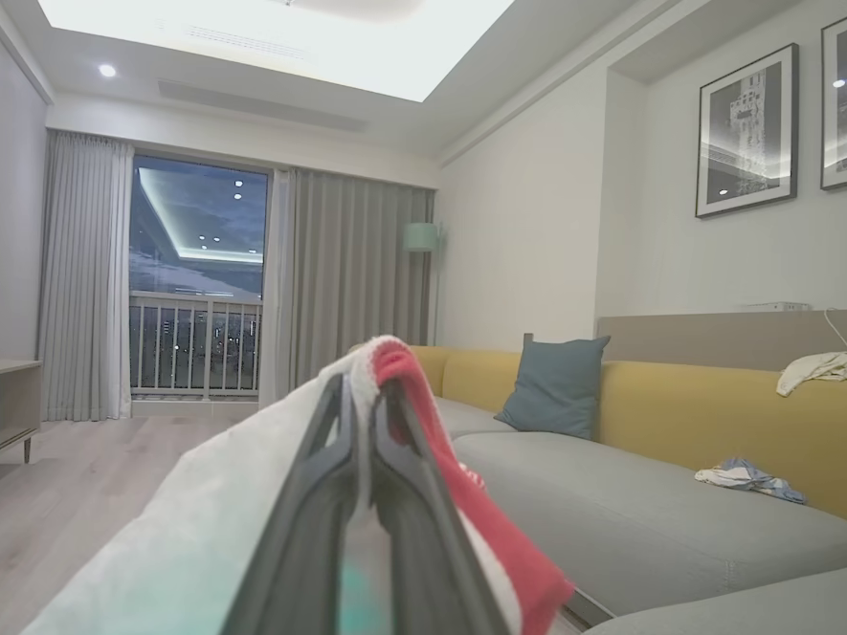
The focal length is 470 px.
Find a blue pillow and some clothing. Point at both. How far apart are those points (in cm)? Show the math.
Blue pillow: at (552, 403), depth ≈ 191.8 cm
Clothing: at (841, 364), depth ≈ 121.1 cm
Difference across the image ≈ 57.3 cm
Depth difference = 191.8 − 121.1 = 70.7 cm
Straight-line distance = √(difference across the image² + depth difference²) = √(57.3² + 70.7²) = 91.0 cm
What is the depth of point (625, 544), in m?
1.026
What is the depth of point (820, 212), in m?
1.658
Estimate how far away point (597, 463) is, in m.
1.400
